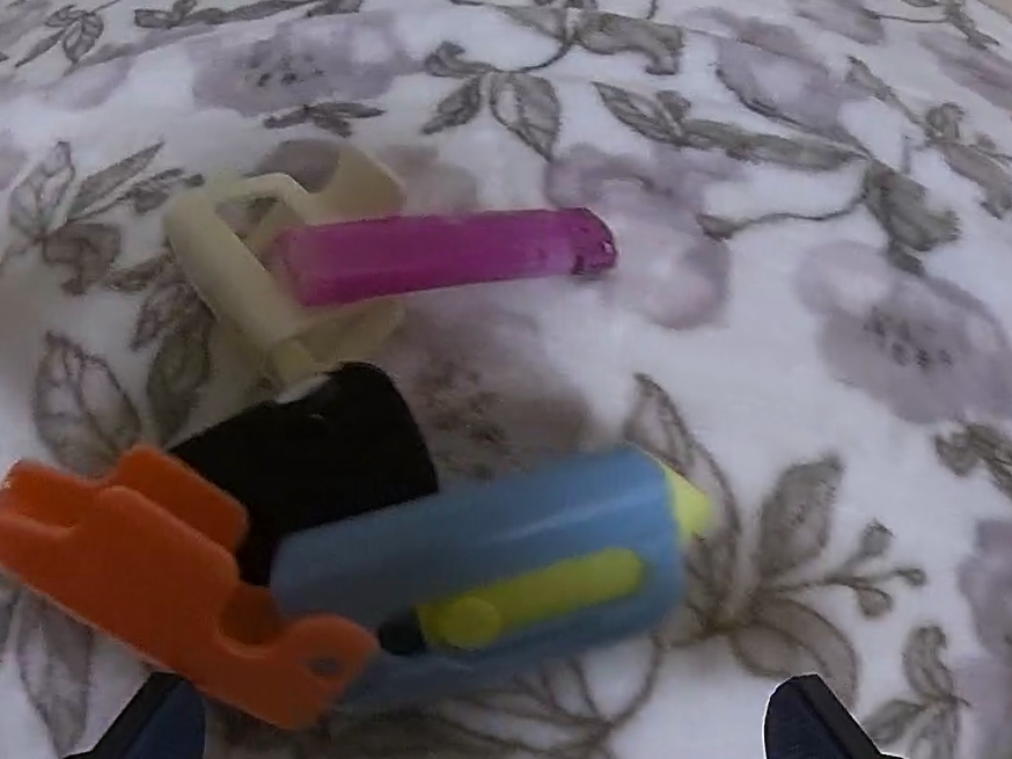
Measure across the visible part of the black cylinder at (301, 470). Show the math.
True span ~ 3.4 cm
Edges: (240, 504), (411, 411)
Span in pixels = sqrt((411 - 240)**2 + (504 - 411)**2) = 195 px
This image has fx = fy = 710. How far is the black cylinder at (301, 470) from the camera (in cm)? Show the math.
Depth = focal length * true span / span in pixels = 710 * 3.4 / 195 = 12.4 cm
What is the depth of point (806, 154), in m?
0.189
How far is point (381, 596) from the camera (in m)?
0.114
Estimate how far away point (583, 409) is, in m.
0.157
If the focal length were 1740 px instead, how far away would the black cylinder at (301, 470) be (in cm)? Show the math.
Depth = focal length * true span / span in pixels = 1740 * 3.4 / 195 = 30.3 cm
